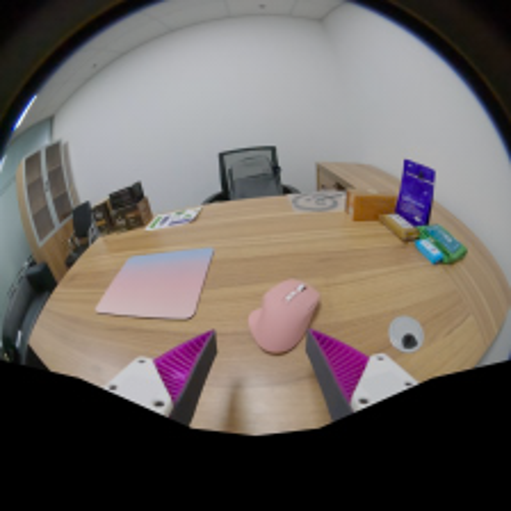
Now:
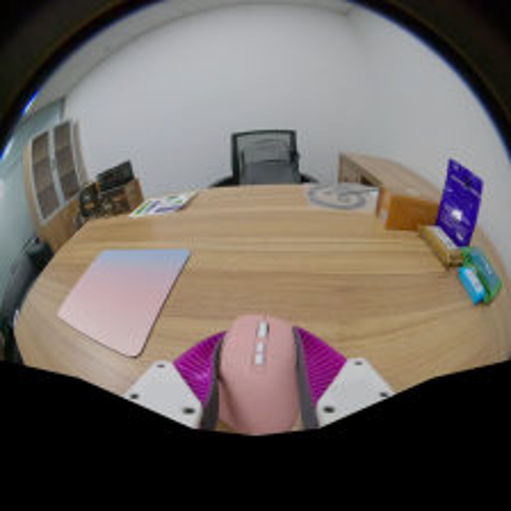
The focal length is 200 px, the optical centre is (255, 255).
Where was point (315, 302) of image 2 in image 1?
[307, 268]
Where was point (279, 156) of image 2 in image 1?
[263, 170]
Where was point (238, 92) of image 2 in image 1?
[221, 112]
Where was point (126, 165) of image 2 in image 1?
[138, 185]
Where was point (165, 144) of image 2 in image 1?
[155, 165]
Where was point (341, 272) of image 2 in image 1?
[321, 250]
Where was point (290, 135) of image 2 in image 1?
[272, 151]
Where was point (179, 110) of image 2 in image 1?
[166, 131]
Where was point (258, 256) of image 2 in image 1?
[264, 247]
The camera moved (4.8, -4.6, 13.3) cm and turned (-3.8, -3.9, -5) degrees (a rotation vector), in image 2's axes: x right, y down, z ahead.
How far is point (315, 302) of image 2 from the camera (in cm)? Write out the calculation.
Same point in image 1: (307, 268)
Lens distortion: small
Without the rotation = (307, 268) rotated by (3.8, 3.9, 5) degrees = (321, 260)
Parallax in y = 260 - 302 = -42 px
Pixels from centre = 260 - 255 = 5 px
Depth = (focal length × move down - pixels from centre × move ahead) / parallax = (200 × (-4.6) - 5 × 13.3) / (-42) = (-920 - 66.5) / (-42) = -986.5 / (-42) = 23.5 cm
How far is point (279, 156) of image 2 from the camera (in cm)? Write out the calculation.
Same point in image 1: (263, 170)
Lens distortion: too large to triangulate
Estimated depth ≈ 104.6 cm
